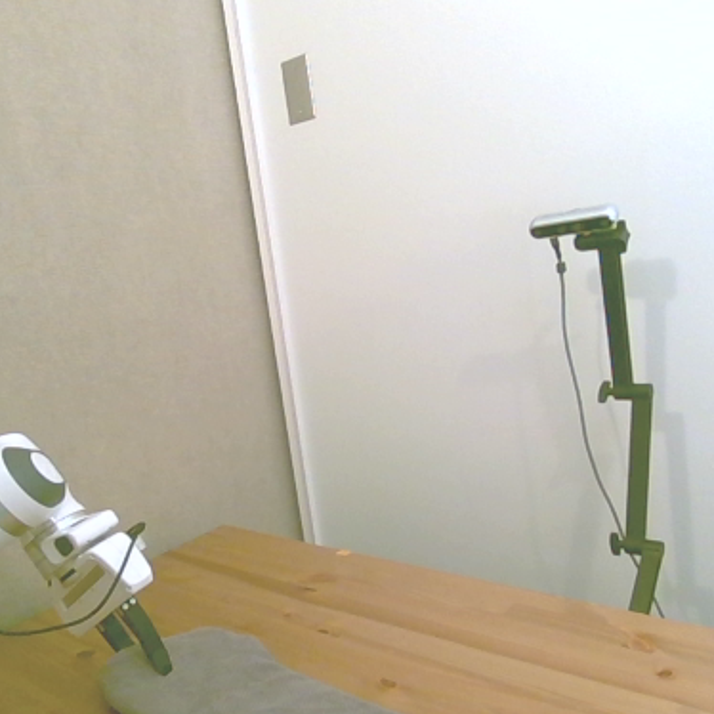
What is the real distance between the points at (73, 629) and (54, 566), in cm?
12.5
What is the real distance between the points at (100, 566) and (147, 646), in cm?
11.2
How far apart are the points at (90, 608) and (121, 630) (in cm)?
5.3
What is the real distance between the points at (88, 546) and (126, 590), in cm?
6.7
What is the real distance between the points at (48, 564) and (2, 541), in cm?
7.9
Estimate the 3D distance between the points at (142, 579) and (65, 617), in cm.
18.0
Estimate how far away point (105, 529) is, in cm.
88.7
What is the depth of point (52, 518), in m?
0.902
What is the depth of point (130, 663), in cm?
94.6
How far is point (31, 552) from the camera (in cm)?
90.9
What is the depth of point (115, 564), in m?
0.861
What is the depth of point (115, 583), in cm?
87.6
